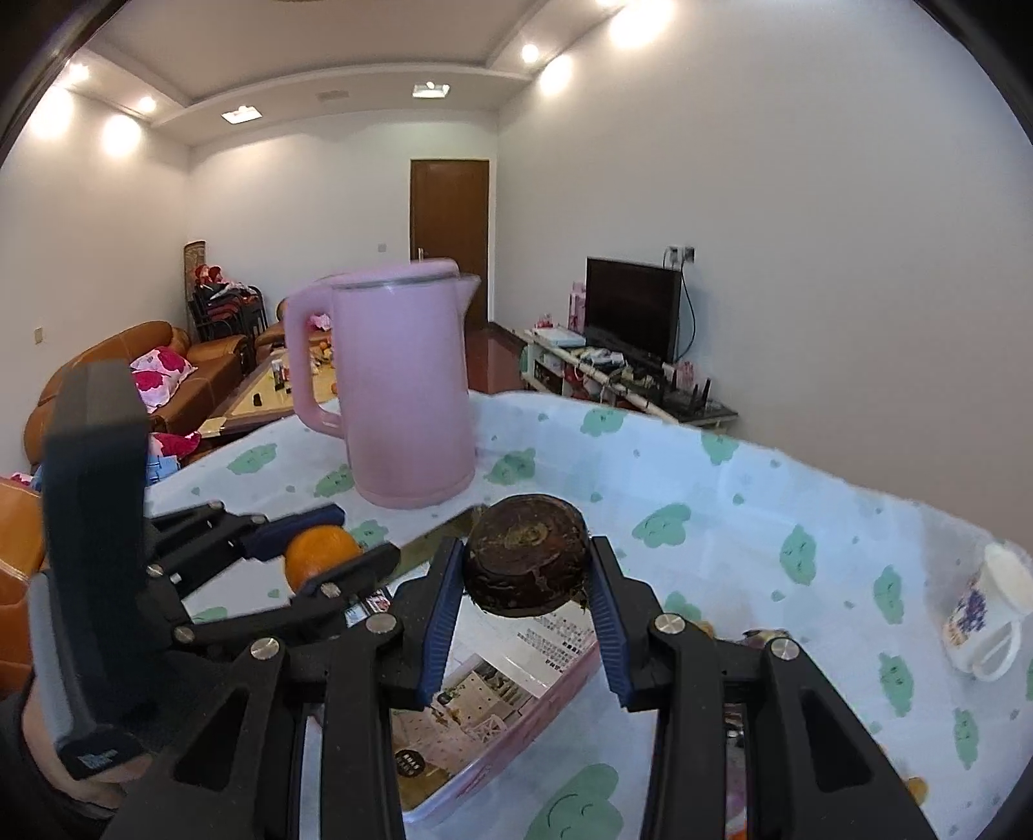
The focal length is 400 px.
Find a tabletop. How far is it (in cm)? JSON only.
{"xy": [711, 491], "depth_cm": 36.7}
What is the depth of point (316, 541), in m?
0.157
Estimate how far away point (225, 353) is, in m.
2.539
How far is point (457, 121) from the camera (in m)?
3.235
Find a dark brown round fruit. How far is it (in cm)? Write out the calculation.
Location: (525, 556)
Edge pixels: (465, 556), (589, 556)
Apparent size = 589 - 465 = 124 px
Physical size ≈ 3.5 cm
Depth = focal length * physical size / apparent size = 400 * 3.5 / 124 = 11.3 cm
